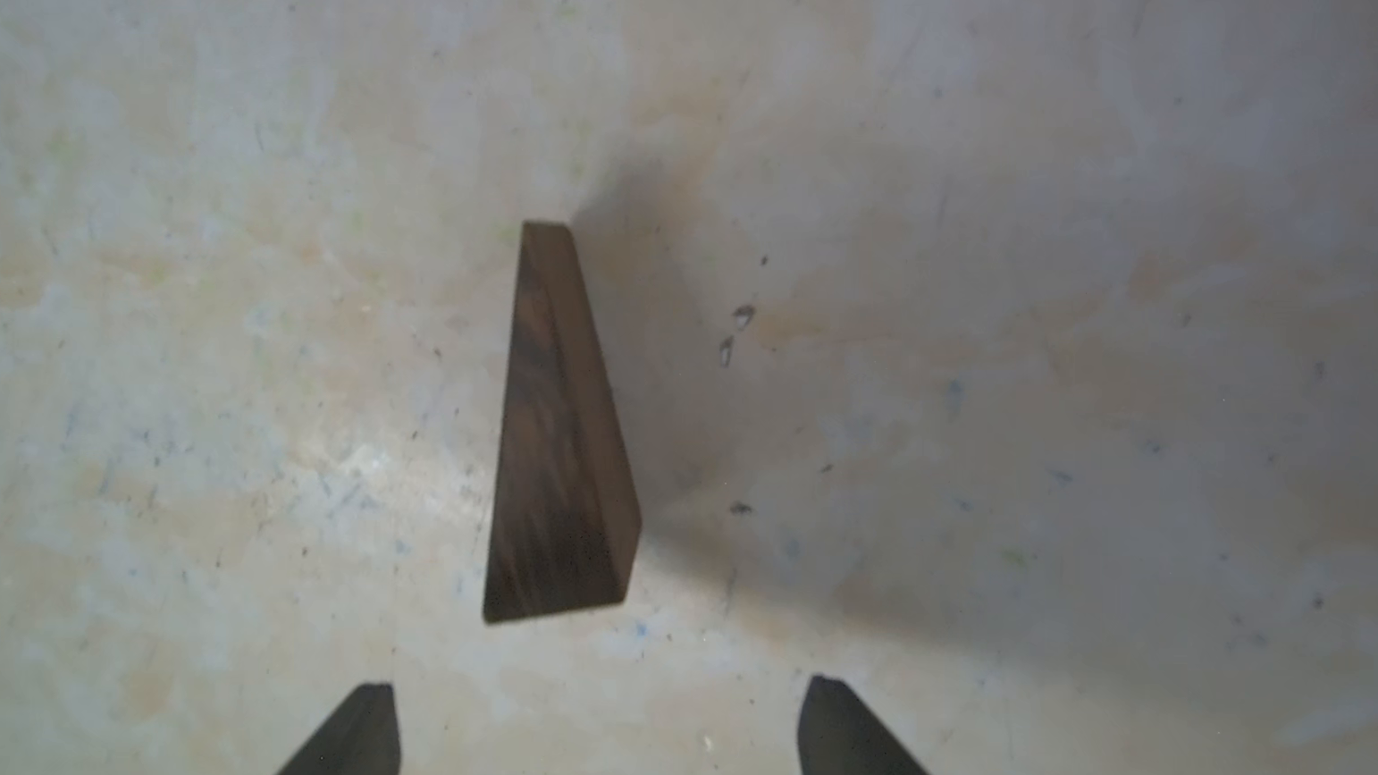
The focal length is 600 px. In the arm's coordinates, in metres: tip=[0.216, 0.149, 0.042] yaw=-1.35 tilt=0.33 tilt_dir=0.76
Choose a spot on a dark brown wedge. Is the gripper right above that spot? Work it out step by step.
Dark brown wedge: pixel (557, 434)
Going straight down, the gripper lands at: (635, 581)
Offset right in the image ~ -0.009 m
Offset up in the image ~ 0.038 m
Image right, in the arm's axes = (cos(yaw), sin(yaw)) = (cos(-1.35), sin(-1.35)) = (0.219, -0.976)
Image up, in the arm's axes = (-sin(yaw), cos(yaw)) = (0.976, 0.219)
Move = offset right * image right + offset up * image up = -0.009 * (0.219, -0.976) + 0.038 * (0.976, 0.219) = (0.035, 0.017) m
New position = tip + move = (0.216, 0.149) + (0.035, 0.017) = (0.251, 0.166) m
Length of the move = sqrt(0.035**2 + 0.017**2) = 0.039 m
Lined up (within 0.02 m)? 0.039 >= 0.02, so no
